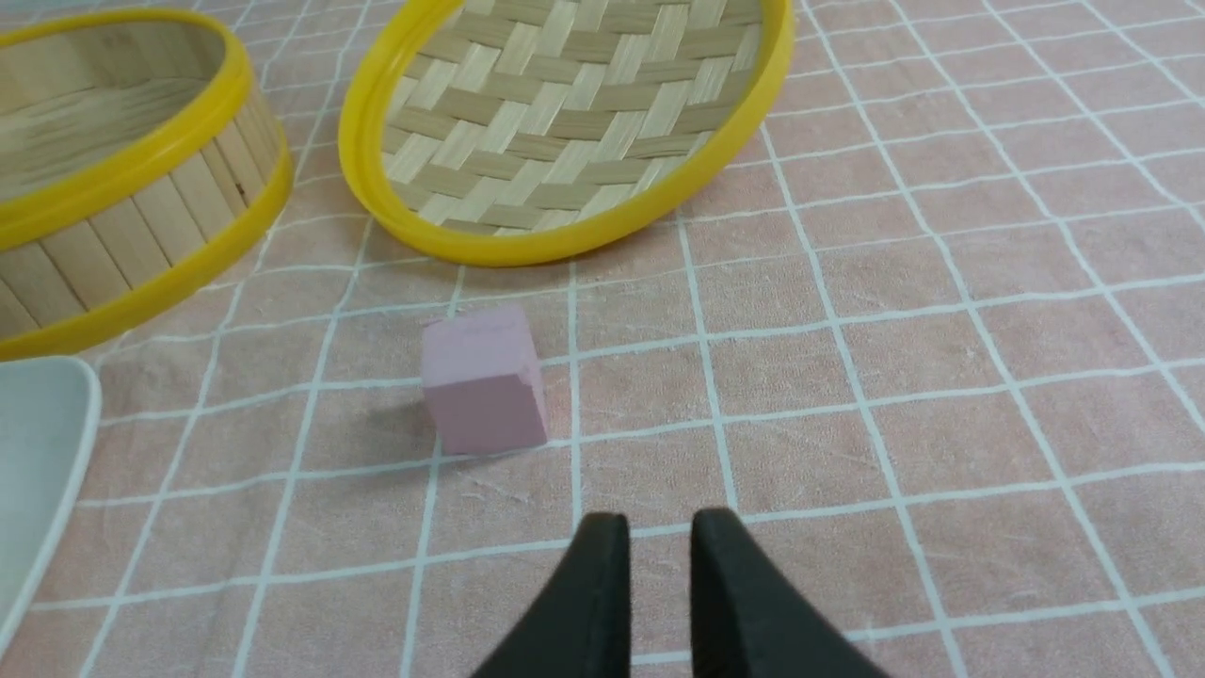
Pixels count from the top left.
- To grasp the small pink cube at x=483, y=384, what opening width is needed? Reply in plain English.
- The small pink cube at x=483, y=384 measures 3.6 cm across.
- i need the depth for the small pink cube at x=483, y=384
Reply in plain English.
- Measured from the camera, the small pink cube at x=483, y=384 is 26.4 cm away.
